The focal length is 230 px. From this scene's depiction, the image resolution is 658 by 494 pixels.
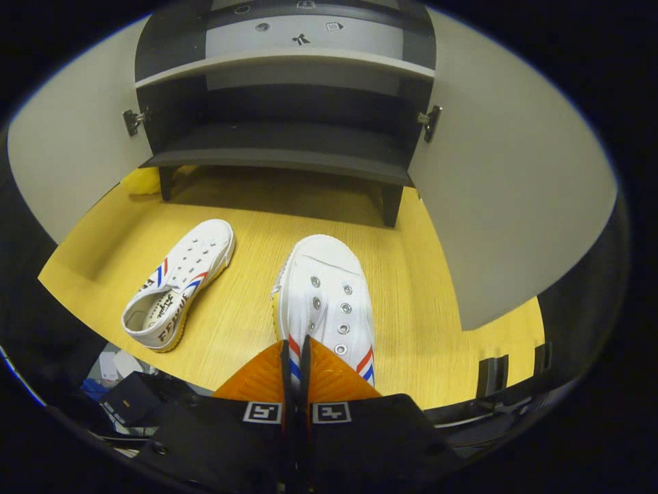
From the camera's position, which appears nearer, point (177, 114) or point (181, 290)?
point (181, 290)

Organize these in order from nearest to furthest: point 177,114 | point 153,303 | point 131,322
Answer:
point 131,322 → point 153,303 → point 177,114

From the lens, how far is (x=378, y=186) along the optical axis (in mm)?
474

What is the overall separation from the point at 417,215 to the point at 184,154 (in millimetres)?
460

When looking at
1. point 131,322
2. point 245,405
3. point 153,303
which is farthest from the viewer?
point 153,303

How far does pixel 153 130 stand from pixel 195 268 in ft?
1.001

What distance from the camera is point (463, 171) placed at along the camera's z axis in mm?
159

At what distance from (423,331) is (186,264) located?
0.338m

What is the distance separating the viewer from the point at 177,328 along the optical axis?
19.3 cm

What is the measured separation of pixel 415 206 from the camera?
451mm

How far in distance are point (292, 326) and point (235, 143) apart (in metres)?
0.319

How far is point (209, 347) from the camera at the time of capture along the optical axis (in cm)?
20.9

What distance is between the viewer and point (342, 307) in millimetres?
174

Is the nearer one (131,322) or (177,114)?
(131,322)

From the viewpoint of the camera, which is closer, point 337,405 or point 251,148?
point 337,405

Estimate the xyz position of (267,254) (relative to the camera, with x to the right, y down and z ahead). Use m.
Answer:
(-0.091, 0.012, 0.313)

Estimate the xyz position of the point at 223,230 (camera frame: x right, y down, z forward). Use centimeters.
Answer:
(-15.2, -2.9, 28.8)

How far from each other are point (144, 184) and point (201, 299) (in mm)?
314

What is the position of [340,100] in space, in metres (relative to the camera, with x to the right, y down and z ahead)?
(0.037, -0.327, 0.339)

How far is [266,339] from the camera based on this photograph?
232mm

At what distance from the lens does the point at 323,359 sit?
0.113 m

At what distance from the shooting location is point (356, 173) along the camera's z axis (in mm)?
278

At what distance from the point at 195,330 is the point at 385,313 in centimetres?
25.3
